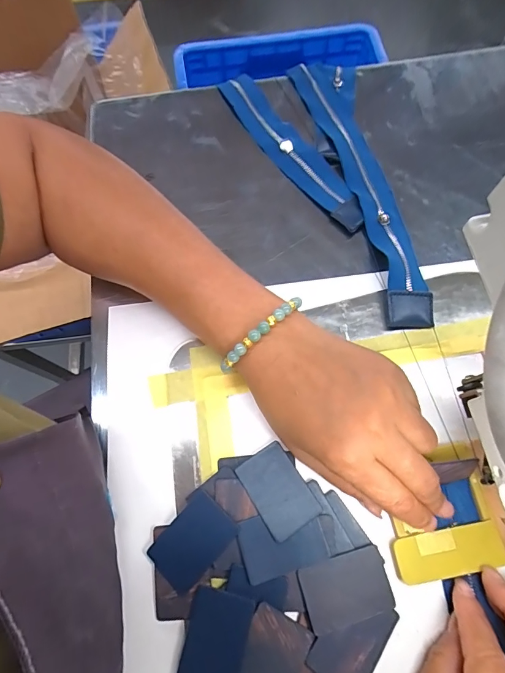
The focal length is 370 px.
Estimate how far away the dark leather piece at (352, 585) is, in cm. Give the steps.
Edge pixels: (305, 604), (387, 577)
True size ≈ 5.1 cm
Size in pixels = √((387 - 305)² + (604 - 577)²) = 86 px
Depth = focal length · true size / size in pixels = 370 · 5.1 / 86 = 21.9 cm
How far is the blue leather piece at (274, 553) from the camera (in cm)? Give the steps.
Edge pixels: (241, 555), (321, 529)
True size ≈ 5.2 cm
Size in pixels = √((321 - 241)² + (555 - 529)²) = 84 px
Depth = focal length · true size / size in pixels = 370 · 5.2 / 84 = 22.9 cm
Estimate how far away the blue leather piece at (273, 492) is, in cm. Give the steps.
Edge pixels: (255, 454), (301, 527)
True size ≈ 5.6 cm
Size in pixels = √((301 - 255)² + (527 - 454)²) = 86 px
Depth = focal length · true size / size in pixels = 370 · 5.6 / 86 = 24.1 cm
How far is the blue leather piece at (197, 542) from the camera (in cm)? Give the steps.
Edge pixels: (221, 508), (163, 577)
True size ≈ 5.6 cm
Size in pixels = √((221 - 163)² + (577 - 508)²) = 90 px
Depth = focal length · true size / size in pixels = 370 · 5.6 / 90 = 23.0 cm
